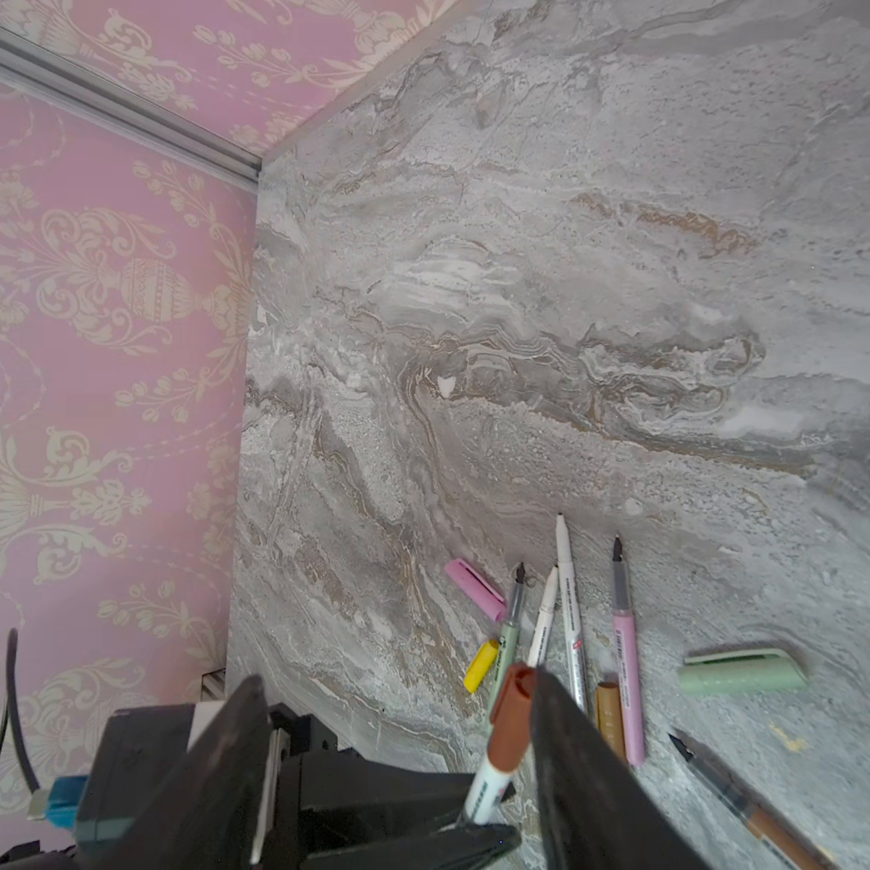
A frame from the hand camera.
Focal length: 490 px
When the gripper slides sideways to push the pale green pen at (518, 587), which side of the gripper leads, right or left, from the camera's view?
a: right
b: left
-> a: right
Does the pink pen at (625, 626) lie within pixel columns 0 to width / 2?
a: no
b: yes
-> a: no
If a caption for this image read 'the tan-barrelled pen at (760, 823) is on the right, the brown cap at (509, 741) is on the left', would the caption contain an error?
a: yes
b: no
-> b: no
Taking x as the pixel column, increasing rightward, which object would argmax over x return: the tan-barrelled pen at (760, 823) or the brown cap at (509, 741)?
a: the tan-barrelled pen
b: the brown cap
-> a: the tan-barrelled pen
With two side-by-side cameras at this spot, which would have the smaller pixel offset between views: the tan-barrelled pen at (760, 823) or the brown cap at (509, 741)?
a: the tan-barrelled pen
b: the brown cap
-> a: the tan-barrelled pen
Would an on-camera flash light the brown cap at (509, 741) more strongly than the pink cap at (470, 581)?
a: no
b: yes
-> b: yes
